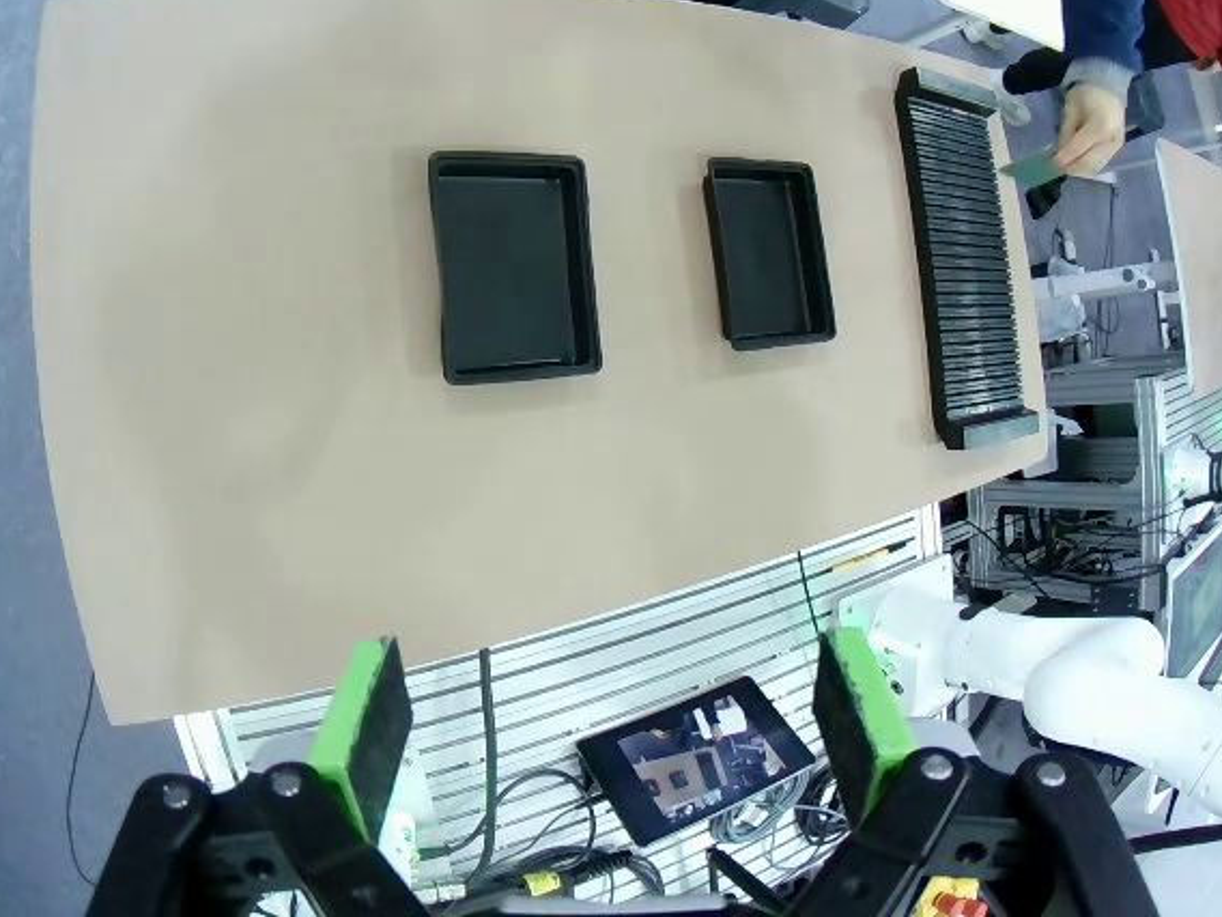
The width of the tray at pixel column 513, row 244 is 5.1 in.
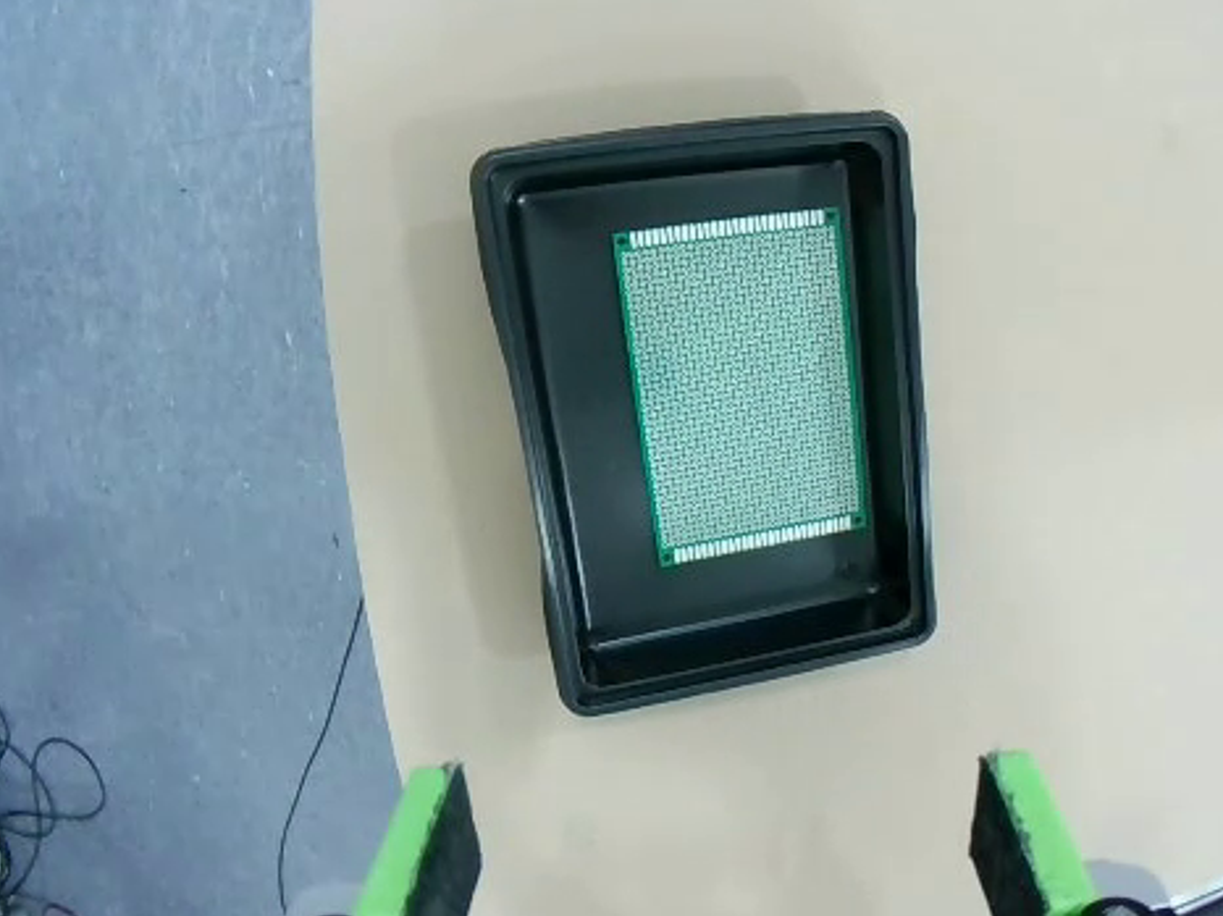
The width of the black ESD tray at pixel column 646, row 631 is 5.2 in.
